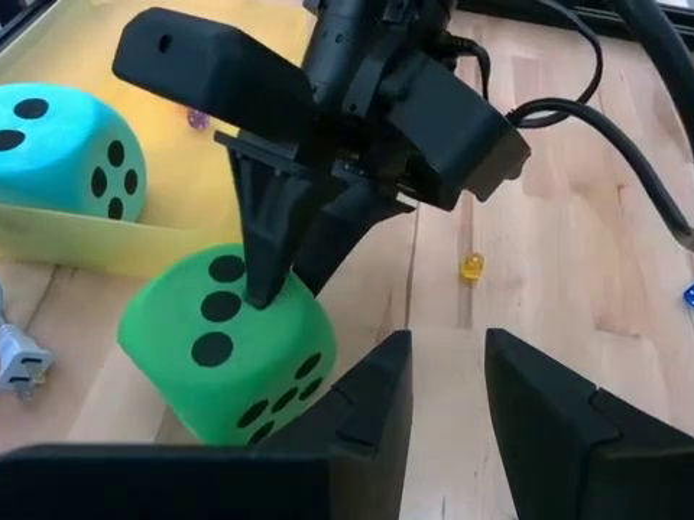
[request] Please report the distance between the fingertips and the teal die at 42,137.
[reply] Distance is 26.8cm.
